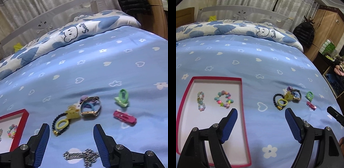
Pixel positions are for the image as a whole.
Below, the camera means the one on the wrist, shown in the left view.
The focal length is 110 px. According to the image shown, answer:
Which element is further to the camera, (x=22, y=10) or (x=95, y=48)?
(x=22, y=10)

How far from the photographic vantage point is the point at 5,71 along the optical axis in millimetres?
981

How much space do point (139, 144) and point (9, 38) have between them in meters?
2.036

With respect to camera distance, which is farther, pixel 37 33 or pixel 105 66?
pixel 37 33

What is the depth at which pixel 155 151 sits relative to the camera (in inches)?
5.33

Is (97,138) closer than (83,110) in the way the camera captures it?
Yes

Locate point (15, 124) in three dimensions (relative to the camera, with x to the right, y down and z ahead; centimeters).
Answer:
(-25.9, 15.1, 33.8)

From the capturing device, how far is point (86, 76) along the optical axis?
1.418 ft

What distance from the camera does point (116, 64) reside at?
432mm

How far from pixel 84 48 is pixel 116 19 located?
51.5cm

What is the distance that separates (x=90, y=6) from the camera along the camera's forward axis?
1253mm

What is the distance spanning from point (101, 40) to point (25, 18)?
2.027 meters

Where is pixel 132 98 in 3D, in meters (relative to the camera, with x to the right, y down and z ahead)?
(0.128, 0.034, 0.263)

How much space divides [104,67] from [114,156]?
40.2 cm

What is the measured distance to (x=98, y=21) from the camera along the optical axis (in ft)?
2.960

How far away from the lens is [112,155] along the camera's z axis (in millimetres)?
67

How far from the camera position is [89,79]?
0.408 meters
